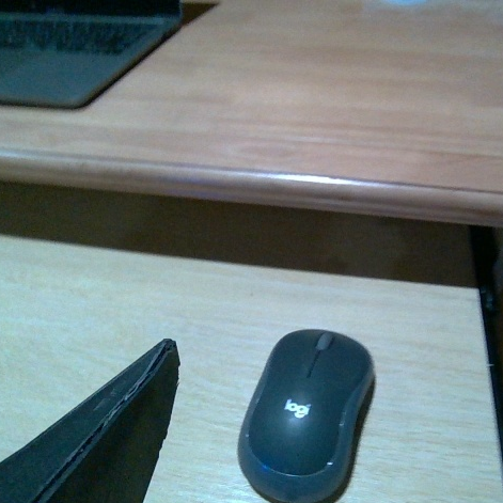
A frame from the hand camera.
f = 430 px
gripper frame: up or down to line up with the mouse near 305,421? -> down
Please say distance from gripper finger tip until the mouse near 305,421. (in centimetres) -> around 11.1 cm
